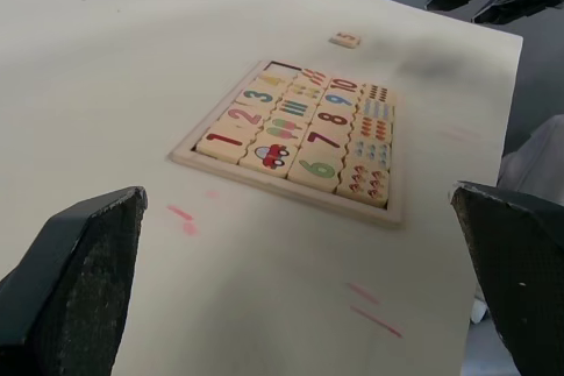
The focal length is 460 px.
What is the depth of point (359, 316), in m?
0.192
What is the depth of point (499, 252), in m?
0.086
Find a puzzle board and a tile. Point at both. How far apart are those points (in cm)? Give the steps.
Puzzle board: at (309, 135), depth ≈ 31.8 cm
Tile: at (315, 170), depth ≈ 28.0 cm
Difference across the image ≈ 2.2 cm
Depth difference = 31.8 - 28.0 = 3.8 cm
Straight-line distance = sqrt(difference across the image^2 + depth difference^2) = sqrt(2.2^2 + 3.8^2) = 4.4 cm
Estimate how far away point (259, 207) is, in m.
0.245
